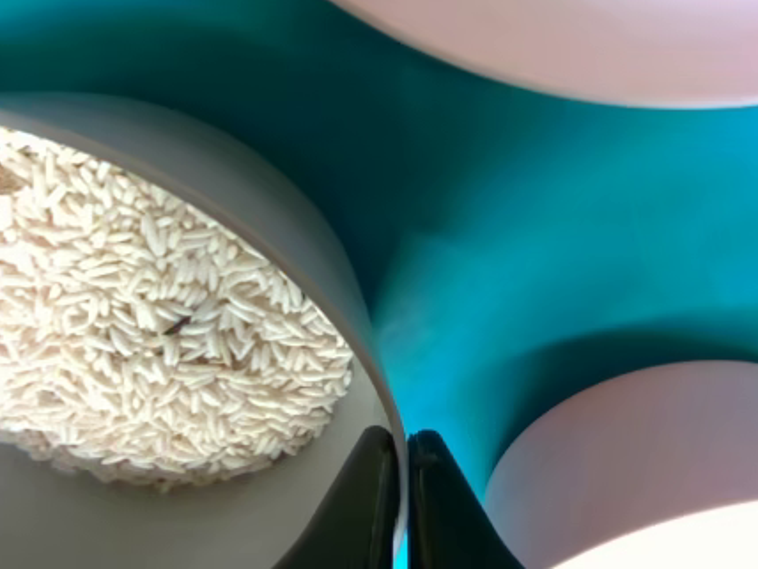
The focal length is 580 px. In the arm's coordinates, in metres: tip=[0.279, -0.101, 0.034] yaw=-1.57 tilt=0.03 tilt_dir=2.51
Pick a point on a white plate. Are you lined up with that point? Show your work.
White plate: at (638, 18)
Where the gripper would land: (402, 319)
Error right in the image ≈ 0.036 m
Error up in the image ≈ 0.065 m
Image right, in the arm's axes = (cos(yaw), sin(yaw)) = (cos(-1.57), sin(-1.57)) = (0.001, -1.000)
Image up, in the arm's axes = (-sin(yaw), cos(yaw)) = (1.000, 0.001)
Move = error right × image right + error up × image up = 0.036 × (0.001, -1.000) + 0.065 × (1.000, 0.001) = (0.065, -0.036) m
Goal = tip + move = (0.279, -0.101) + (0.065, -0.036) = (0.344, -0.137) m
Length of the move = √(0.065² + (-0.036)²) = 0.074 m
Lined up (within 0.02 m)? 0.074 ≥ 0.02, so no
